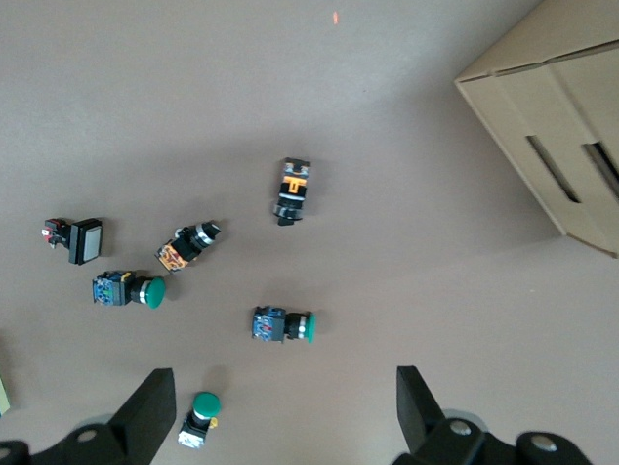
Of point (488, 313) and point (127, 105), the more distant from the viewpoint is point (488, 313).
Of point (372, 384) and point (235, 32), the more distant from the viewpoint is point (372, 384).
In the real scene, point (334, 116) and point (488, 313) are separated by 326 mm, point to point.
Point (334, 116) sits 426 mm from the camera.
